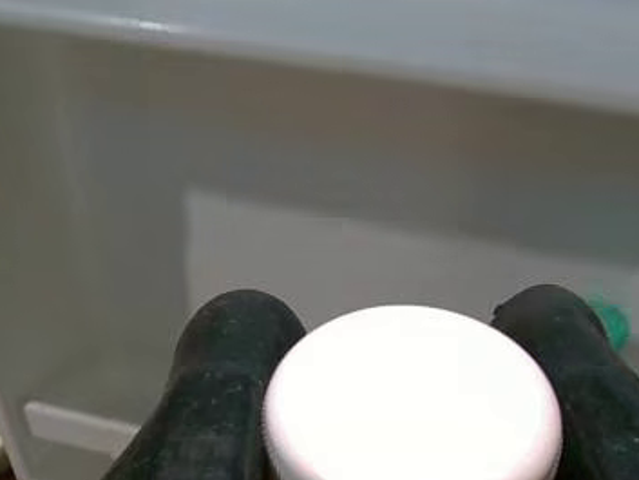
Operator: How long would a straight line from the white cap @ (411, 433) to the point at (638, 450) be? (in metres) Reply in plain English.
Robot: Looks like 0.020 meters.
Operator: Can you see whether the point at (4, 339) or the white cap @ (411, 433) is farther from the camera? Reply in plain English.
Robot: The point at (4, 339), it's more distant.
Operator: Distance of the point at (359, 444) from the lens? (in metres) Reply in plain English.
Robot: The camera is 0.063 meters from the point at (359, 444).
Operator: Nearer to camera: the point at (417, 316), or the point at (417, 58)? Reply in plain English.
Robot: the point at (417, 316)
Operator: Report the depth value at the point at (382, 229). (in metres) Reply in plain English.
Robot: Approximately 0.309 meters.
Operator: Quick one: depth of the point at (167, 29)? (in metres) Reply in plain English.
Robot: Close to 0.262 meters.
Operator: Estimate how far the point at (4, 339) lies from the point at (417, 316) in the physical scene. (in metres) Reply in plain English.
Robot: My estimate is 0.338 meters.
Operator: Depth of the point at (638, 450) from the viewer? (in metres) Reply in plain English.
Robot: It's roughly 0.062 meters from the lens.
